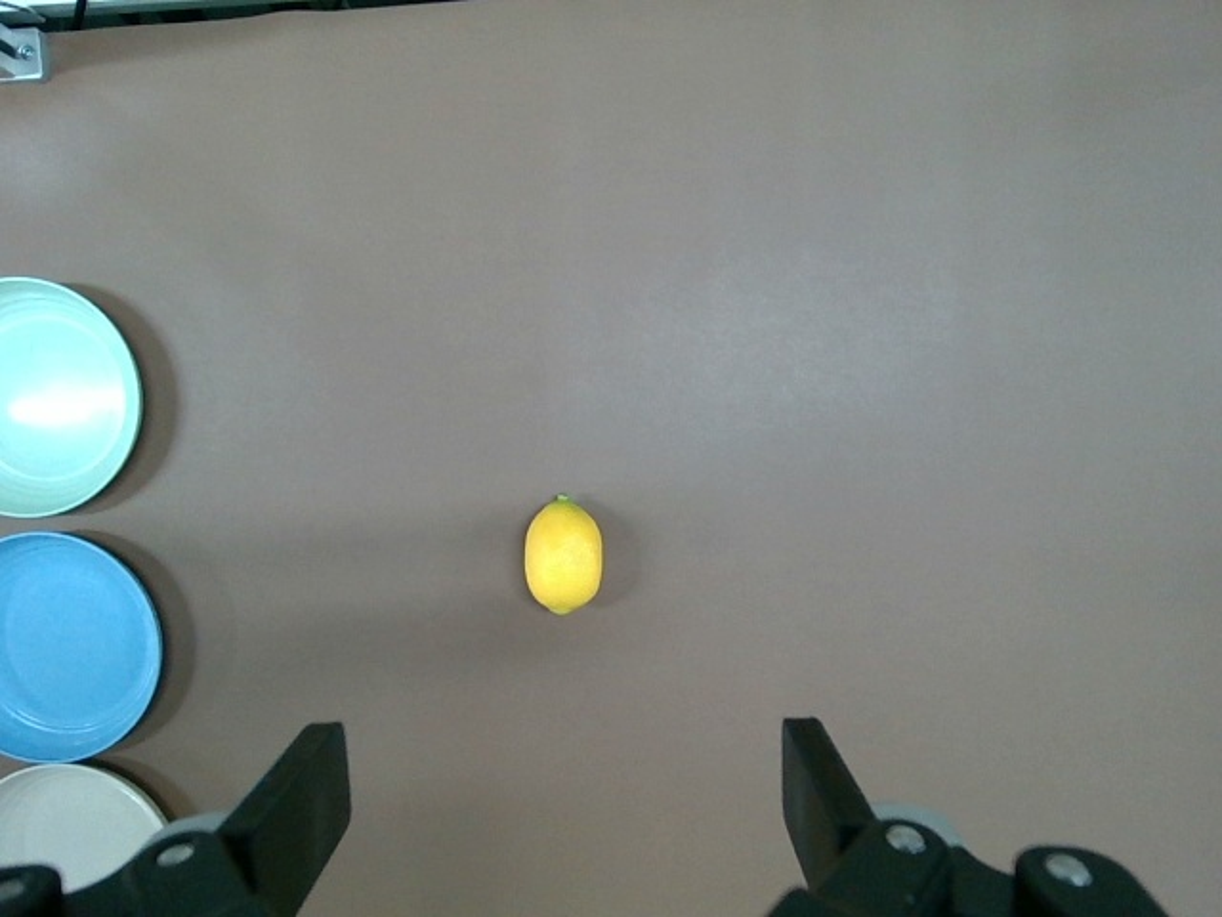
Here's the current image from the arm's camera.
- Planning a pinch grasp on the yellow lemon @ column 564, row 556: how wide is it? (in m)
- Approximately 0.062 metres.
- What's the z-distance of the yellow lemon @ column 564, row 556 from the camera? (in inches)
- Approximately 21.9 inches.
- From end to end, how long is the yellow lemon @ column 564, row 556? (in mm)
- Approximately 92 millimetres.
